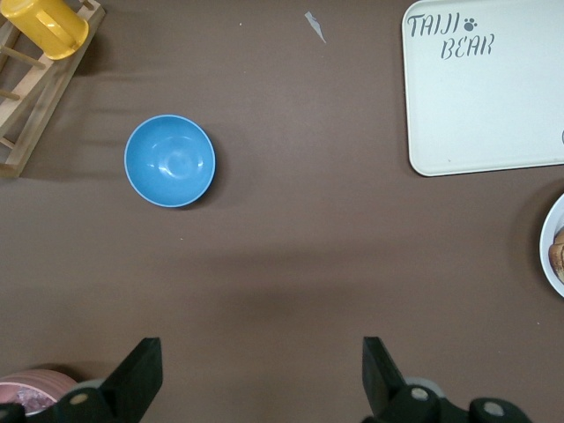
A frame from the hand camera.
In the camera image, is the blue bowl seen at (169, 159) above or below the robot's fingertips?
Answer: The blue bowl seen at (169, 159) appears above the robot's fingertips in the camera image.
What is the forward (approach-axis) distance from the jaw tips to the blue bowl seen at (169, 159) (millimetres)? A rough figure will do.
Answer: Looks like 384 millimetres.
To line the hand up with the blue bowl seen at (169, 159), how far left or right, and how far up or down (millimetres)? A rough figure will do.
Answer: Move 172 millimetres left and 118 millimetres up.
